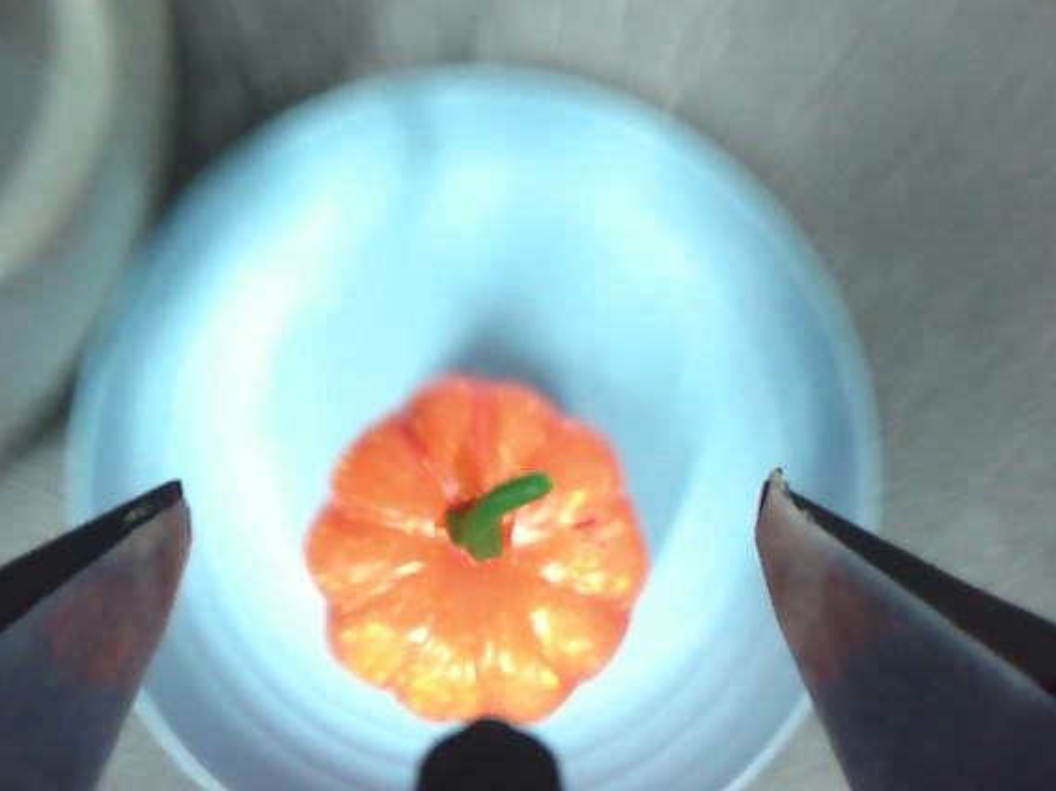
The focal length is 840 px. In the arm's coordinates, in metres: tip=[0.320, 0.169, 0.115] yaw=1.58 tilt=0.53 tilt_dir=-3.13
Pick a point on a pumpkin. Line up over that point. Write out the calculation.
Pumpkin: pixel (480, 553)
Going straight down, the gripper lands at: (474, 497)
Gap right in the image ~ 0.002 m
Gap up in the image ~ -0.011 m
Image right, in the arm's axes = (cos(yaw), sin(yaw)) = (cos(1.58), sin(1.58)) = (-0.009, 1.000)
Image up, in the arm's axes = (-sin(yaw), cos(yaw)) = (-1.000, -0.009)
Move = gap right * image right + gap up * image up = 0.002 * (-0.009, 1.000) + (-0.011) * (-1.000, -0.009) = (0.011, 0.002) m
Goal = tip + move = (0.320, 0.169) + (0.011, 0.002) = (0.331, 0.171) m
Length of the move = sqrt(0.011**2 + 0.002**2) = 0.011 m
Lined up before moving (within 0.02 m)? 0.011 < 0.02, so yes
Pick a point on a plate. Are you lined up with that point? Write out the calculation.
Plate: pixel (484, 221)
Going straight down, the gripper lands at: (474, 497)
Gap right in the image ~ 0.003 m
Gap up in the image ~ 0.077 m
Image right, in the arm's axes = (cos(yaw), sin(yaw)) = (cos(1.58), sin(1.58)) = (-0.009, 1.000)
Image up, in the arm's axes = (-sin(yaw), cos(yaw)) = (-1.000, -0.009)
Move = gap right * image right + gap up * image up = 0.003 * (-0.009, 1.000) + 0.077 * (-1.000, -0.009) = (-0.077, 0.002) m
Goal = tip + move = (0.320, 0.169) + (-0.077, 0.002) = (0.243, 0.171) m
Length of the move = sqrt((-0.077)**2 + 0.002**2) = 0.077 m
Lined up (within 0.02 m)? 0.077 >= 0.02, so no
